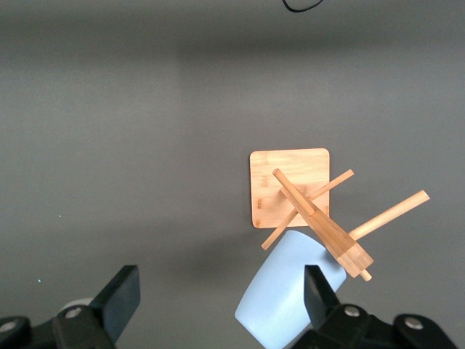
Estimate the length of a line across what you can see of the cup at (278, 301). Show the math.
Physical span ≈ 10.7 cm
Edges: (251, 334), (323, 247)
Span in pixels = √((323 − 251)² + (334 − 247)²) = 113 px
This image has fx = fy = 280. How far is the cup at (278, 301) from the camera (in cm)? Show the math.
Distance = focal length × physical span / span in pixels = 280 × 10.7 / 113 = 26.5 cm
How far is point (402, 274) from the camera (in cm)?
62.6
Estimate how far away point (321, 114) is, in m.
0.58
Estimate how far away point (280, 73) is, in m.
0.56
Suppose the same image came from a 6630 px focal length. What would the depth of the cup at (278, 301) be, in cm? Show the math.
Distance = focal length × physical span / span in pixels = 6630 × 10.7 / 113 = 627.8 cm
